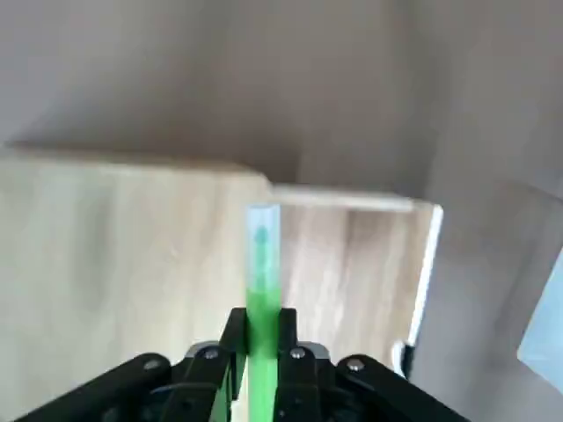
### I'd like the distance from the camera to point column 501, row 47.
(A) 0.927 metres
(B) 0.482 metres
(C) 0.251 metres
B

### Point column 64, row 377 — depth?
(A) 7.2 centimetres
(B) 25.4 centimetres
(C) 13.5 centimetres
B

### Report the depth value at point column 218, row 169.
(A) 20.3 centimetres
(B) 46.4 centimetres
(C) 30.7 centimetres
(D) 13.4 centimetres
C

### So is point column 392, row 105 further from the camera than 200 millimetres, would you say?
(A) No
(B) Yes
B

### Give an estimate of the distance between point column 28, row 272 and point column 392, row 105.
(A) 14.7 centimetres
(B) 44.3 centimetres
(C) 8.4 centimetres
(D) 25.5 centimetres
B

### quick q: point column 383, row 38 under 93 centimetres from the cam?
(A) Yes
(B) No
A

